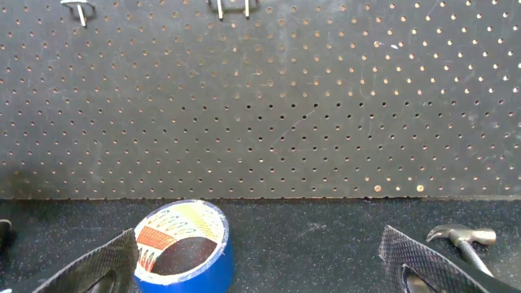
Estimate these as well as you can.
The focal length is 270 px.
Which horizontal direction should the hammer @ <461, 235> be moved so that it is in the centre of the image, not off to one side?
left
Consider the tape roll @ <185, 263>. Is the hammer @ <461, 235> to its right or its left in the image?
right
